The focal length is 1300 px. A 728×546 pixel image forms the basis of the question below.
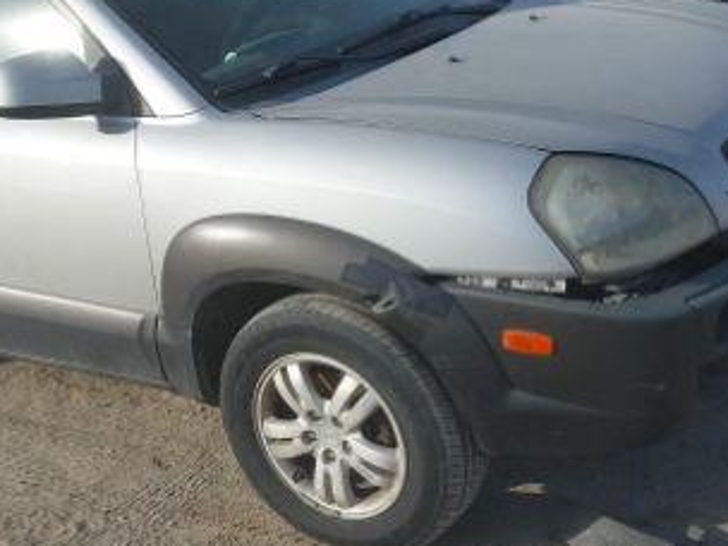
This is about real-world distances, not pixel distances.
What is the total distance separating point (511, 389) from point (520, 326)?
170 mm

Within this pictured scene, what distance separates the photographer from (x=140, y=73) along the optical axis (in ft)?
11.5

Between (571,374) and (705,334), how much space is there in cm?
30

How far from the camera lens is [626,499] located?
3679 mm

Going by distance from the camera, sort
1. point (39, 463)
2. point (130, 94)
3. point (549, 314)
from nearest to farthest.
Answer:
point (549, 314)
point (130, 94)
point (39, 463)

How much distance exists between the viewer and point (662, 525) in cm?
354

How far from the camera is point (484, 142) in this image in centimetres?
311

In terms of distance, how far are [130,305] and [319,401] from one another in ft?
2.16

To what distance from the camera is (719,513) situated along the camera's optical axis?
141 inches

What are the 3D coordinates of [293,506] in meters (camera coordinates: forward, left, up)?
(3.53, 0.19, -0.63)

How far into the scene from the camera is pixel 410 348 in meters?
3.20

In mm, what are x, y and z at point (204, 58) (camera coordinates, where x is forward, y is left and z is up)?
(3636, 446, 600)

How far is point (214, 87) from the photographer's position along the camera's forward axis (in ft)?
11.6

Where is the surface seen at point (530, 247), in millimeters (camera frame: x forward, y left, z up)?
(3003, -371, 56)

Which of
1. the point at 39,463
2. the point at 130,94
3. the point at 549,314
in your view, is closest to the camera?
the point at 549,314

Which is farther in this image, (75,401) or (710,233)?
(75,401)

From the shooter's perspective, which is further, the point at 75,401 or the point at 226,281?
the point at 75,401

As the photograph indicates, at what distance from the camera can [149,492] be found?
3924 millimetres

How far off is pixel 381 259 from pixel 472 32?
1218mm

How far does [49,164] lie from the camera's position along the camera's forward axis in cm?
362

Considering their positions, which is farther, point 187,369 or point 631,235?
point 187,369

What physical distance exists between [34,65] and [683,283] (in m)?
1.72

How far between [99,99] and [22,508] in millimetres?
1325
